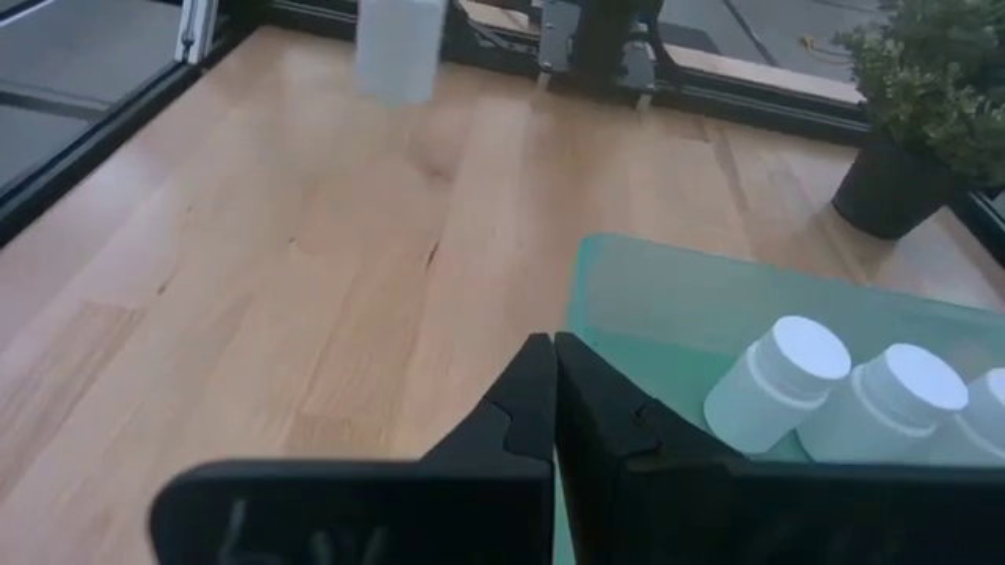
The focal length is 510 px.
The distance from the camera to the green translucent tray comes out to 11.9 inches.
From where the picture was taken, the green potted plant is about 13.2 inches away.
